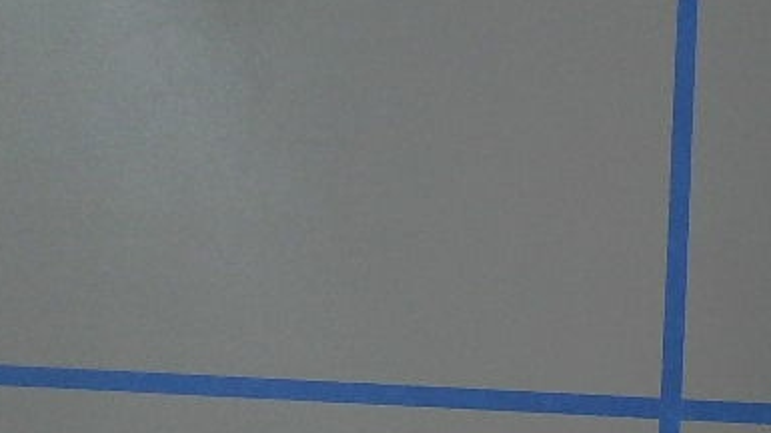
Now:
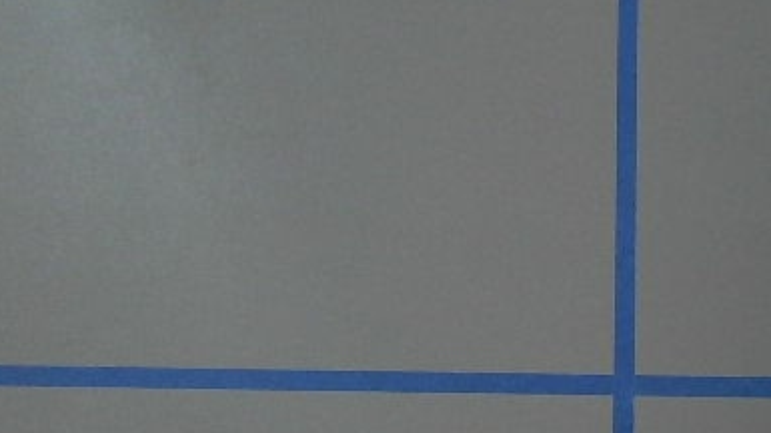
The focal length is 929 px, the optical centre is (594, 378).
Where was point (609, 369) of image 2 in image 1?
[656, 392]
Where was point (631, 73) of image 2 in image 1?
[688, 90]
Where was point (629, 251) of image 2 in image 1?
[680, 273]
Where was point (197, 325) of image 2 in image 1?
[245, 334]
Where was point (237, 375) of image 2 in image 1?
[284, 385]
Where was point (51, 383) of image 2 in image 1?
[100, 387]
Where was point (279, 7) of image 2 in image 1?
[334, 12]
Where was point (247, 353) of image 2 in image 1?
[294, 363]
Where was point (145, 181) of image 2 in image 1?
[196, 186]
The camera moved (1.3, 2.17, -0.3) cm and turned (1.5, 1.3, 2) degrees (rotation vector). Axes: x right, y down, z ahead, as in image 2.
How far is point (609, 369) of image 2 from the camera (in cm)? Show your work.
In image 1: (656, 392)
Lens distortion: small
Corrected for the turn = (656, 392) rotated by (-1.5, -1.3, -2) degrees = (636, 415)
Disparity in y = 415 - 369 = 46 px
Pixels from centre = 415 - 378 = 37 px
Depth = (focal length * move down - pixels from centre * move ahead) / disparity = (929 * 2.17 - 37 * (-0.3)) / 46 = (2015.93 - (-11.1)) / 46 = 2027.03 / 46 = 44.1 cm
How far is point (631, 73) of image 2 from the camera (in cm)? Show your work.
In image 1: (688, 90)
Lens distortion: small
Corrected for the turn = (688, 90) rotated by (-1.5, -1.3, -2) degrees = (657, 114)
Disparity in y = 114 - 73 = 41 px
Pixels from centre = 114 - 378 = -264 px
Depth = (focal length * move down - pixels from centre * move ahead) / disparity = (929 * 2.17 - (-264) * (-0.3)) / 41 = (2015.93 - 79.2) / 41 = 1936.73 / 41 = 47.2 cm
